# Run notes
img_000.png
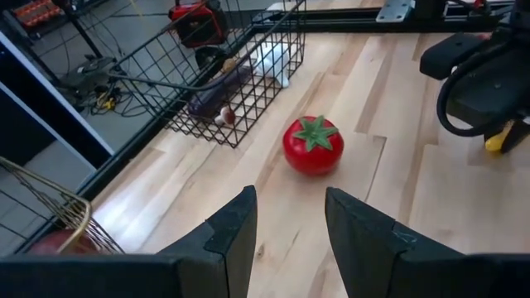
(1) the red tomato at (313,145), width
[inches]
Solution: 2.6 inches
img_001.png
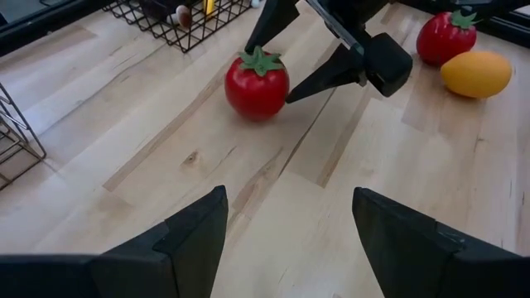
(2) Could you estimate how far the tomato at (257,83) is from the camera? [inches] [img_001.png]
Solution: 10.1 inches
